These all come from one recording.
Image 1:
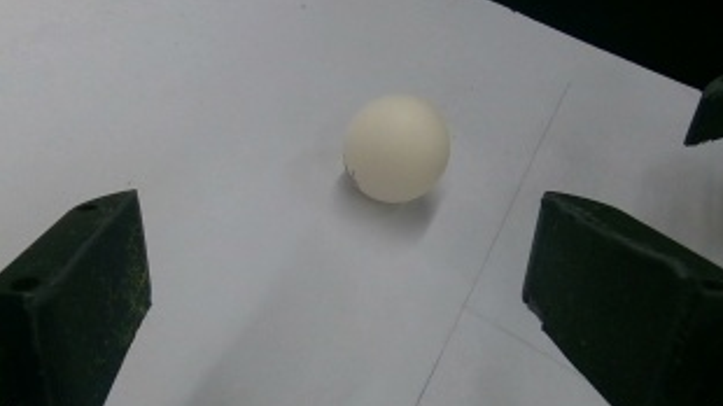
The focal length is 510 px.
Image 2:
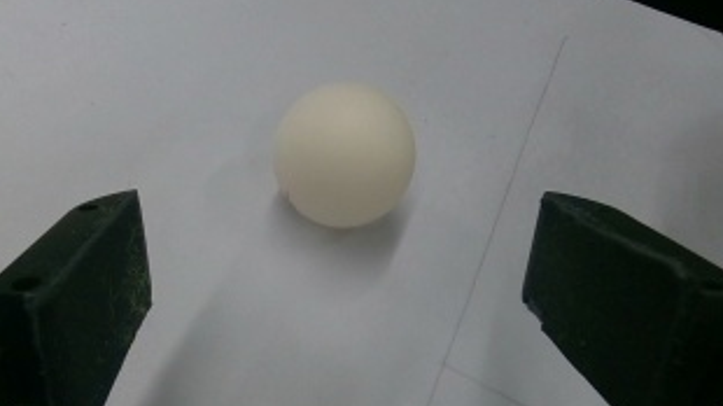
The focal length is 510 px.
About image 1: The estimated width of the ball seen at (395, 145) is 3.8cm.
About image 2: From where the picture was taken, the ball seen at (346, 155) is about 12.6cm away.
